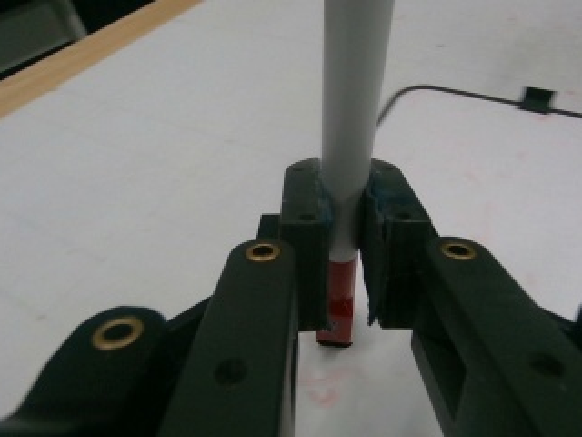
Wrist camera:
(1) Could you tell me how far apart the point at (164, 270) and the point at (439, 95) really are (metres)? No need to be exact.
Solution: about 0.17 m
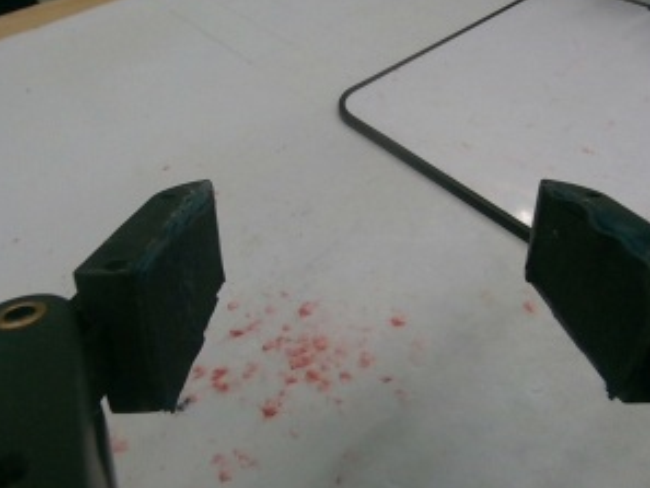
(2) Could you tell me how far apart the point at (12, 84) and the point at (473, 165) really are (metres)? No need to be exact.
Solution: about 0.27 m
